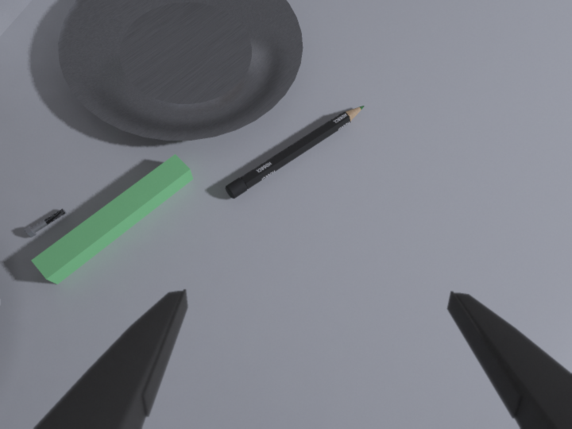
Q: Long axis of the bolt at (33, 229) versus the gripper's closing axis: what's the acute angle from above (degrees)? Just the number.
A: 40
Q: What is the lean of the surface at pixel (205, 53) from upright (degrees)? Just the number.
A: 90
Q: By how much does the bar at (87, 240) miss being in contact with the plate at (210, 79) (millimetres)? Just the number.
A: 9
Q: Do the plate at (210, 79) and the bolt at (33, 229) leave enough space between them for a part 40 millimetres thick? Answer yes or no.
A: Yes
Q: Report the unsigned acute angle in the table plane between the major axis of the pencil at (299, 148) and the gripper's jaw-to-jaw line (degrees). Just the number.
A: 38
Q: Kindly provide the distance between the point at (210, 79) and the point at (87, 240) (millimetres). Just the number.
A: 141
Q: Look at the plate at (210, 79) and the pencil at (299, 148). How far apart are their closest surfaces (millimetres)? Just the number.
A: 26
